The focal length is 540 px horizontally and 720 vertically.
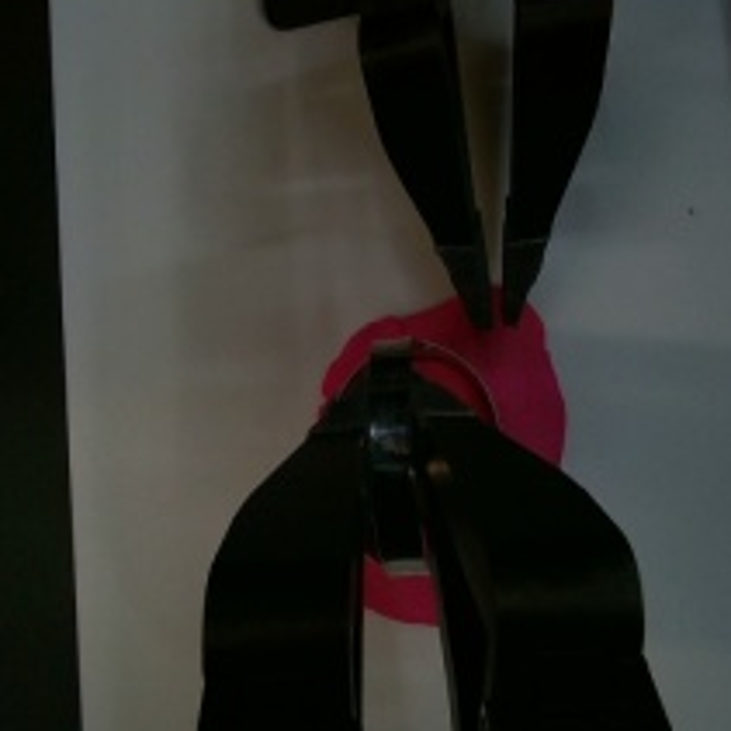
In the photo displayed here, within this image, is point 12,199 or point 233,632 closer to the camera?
point 233,632

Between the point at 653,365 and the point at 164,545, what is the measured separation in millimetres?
192

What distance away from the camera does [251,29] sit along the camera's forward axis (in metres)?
0.213

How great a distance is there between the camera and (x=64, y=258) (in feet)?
0.724

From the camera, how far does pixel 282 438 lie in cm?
20.9

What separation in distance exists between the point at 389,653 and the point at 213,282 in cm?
12.6

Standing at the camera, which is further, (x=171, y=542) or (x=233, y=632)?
(x=171, y=542)

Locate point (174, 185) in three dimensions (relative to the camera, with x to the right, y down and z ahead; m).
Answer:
(-0.077, -0.054, 0.216)

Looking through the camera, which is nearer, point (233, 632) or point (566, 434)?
point (233, 632)

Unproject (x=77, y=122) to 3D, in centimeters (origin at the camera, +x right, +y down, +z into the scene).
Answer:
(-12.0, -7.6, 22.1)

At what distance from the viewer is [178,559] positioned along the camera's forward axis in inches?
8.41

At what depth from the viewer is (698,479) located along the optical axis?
19.2 centimetres

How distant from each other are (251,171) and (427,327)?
83 mm

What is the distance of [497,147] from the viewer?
20.1 centimetres

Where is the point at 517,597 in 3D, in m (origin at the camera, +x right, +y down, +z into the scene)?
(0.020, 0.023, 0.071)

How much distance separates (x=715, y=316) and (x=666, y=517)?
0.056 meters

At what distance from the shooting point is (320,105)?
20.9cm

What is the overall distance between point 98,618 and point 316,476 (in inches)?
6.64

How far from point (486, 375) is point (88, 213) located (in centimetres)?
16.8

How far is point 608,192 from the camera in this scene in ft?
0.647

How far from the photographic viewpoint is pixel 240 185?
212 millimetres
